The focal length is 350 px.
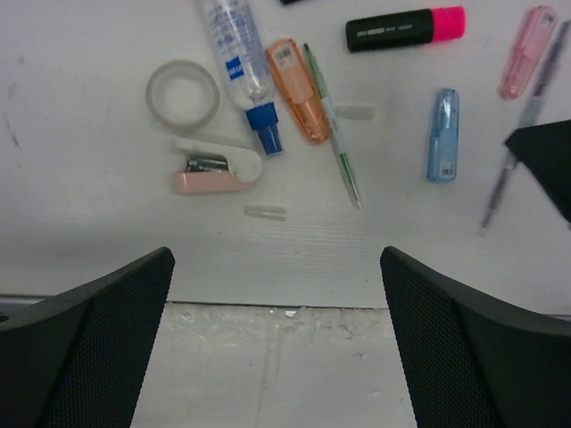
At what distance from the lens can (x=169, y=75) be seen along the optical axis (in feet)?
0.827

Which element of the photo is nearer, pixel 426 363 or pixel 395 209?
pixel 426 363

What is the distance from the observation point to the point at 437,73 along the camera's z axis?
31.6cm

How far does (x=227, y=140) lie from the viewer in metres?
0.277

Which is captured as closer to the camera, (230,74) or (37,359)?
(37,359)

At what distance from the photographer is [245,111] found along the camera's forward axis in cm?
26.5

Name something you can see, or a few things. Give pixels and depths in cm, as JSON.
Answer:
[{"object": "blue-capped bottle", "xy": [242, 62], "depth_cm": 24.6}, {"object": "green pen", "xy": [332, 125], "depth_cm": 29.0}, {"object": "tape roll", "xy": [183, 92], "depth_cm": 25.6}, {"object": "pink stapler", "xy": [219, 172], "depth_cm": 26.0}]

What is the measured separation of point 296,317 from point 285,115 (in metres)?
0.179

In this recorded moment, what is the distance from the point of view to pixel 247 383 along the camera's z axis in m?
0.316

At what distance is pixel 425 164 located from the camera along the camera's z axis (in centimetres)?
32.9

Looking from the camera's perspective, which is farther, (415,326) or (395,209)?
(395,209)

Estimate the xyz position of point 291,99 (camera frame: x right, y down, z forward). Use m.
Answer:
(0.000, -0.093, 0.276)

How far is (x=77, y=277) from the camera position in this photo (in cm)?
26.8

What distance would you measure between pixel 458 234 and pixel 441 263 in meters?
0.035

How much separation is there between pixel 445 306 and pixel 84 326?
0.308ft

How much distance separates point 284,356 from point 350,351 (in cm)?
6.6

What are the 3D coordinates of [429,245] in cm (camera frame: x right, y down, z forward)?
(13.9, 2.9, 34.7)

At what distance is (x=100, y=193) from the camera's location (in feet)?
0.858
